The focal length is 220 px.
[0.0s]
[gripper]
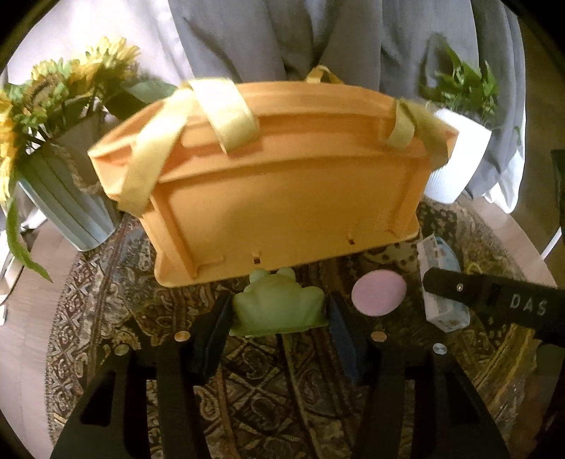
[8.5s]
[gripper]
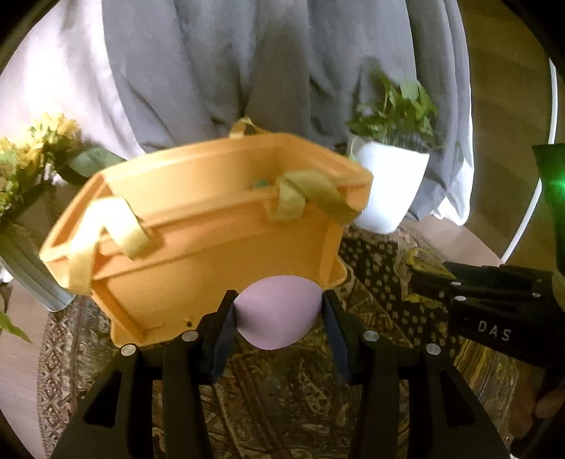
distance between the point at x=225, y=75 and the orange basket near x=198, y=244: 277mm
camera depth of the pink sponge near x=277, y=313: 96mm
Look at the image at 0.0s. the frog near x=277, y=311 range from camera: 107mm
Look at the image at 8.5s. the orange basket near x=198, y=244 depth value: 141mm
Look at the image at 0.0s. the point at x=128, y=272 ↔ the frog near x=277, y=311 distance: 188mm
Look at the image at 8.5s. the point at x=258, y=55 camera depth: 229mm
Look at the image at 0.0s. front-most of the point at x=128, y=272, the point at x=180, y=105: The point at x=180, y=105
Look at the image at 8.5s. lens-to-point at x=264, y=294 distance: 102mm
